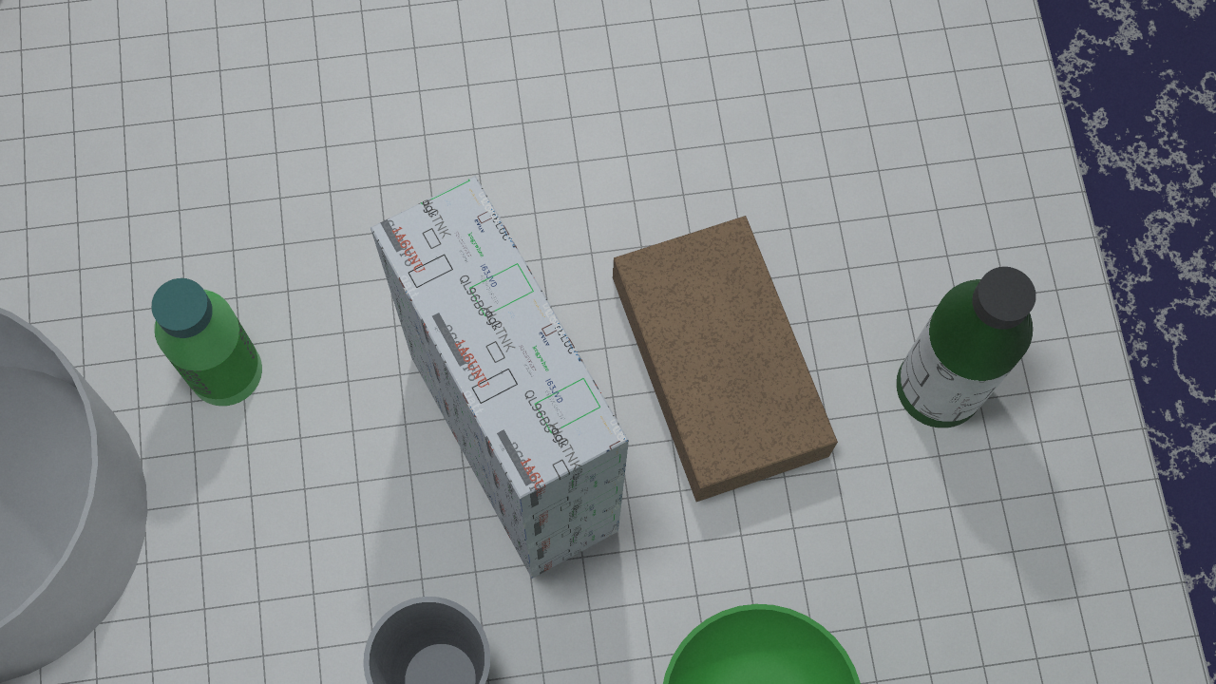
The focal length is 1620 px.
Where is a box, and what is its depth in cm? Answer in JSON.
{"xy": [722, 358], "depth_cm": 95.3}
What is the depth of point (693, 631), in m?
0.906
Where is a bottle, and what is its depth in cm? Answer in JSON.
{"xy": [967, 348], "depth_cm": 86.3}
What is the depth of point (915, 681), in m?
0.932
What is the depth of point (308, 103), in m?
1.041
